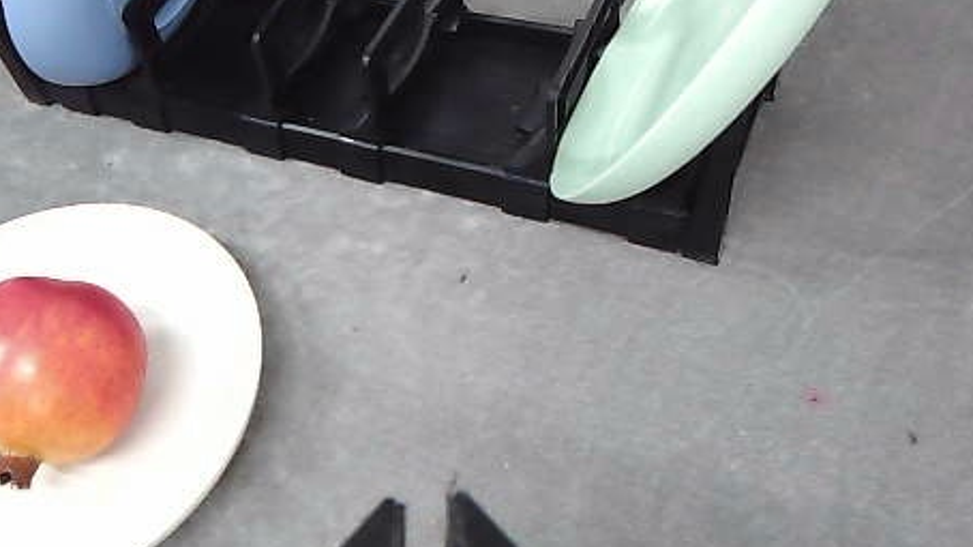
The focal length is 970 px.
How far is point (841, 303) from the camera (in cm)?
41.2
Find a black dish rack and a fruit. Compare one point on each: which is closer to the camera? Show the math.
Black dish rack: pixel (421, 91), depth ~ 51.4 cm
Fruit: pixel (46, 359), depth ~ 37.2 cm
Compare the depths: 37.2 < 51.4
Closer: fruit
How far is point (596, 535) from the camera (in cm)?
37.1
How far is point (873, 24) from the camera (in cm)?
50.1
